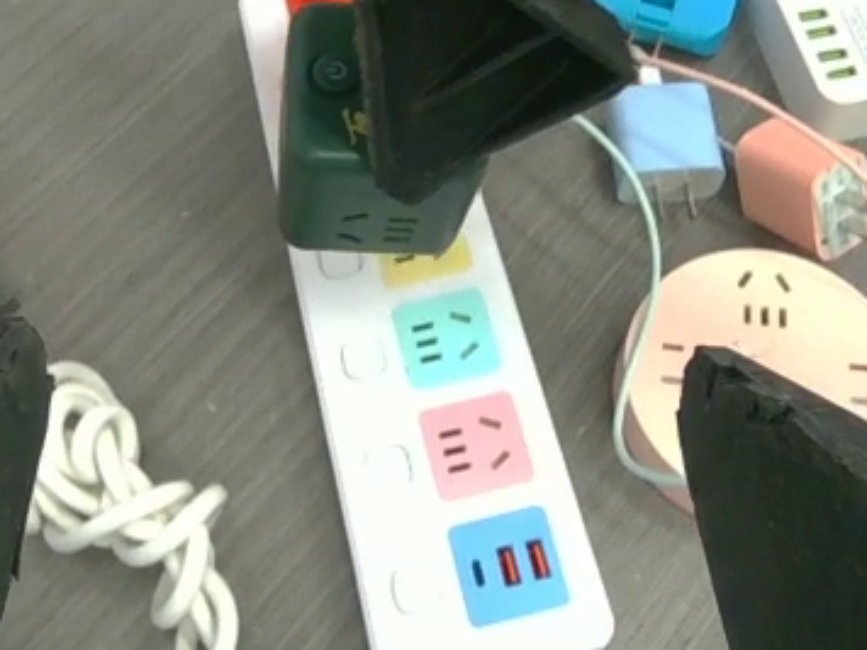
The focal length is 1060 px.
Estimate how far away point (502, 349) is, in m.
0.385
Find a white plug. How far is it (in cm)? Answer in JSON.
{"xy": [848, 66], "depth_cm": 43.5}
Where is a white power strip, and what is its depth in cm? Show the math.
Pixel: (483, 602)
Edges: (339, 498), (556, 439)
Apparent span = √((556 - 339)² + (498 - 439)²) = 225 px
True span ≈ 7.8 cm
Depth = focal length × true span / apparent span = 1060 × 7.8 / 225 = 36.7 cm
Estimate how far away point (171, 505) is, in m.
0.352
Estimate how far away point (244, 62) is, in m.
0.489
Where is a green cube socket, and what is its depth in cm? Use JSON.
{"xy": [339, 217], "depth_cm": 30.9}
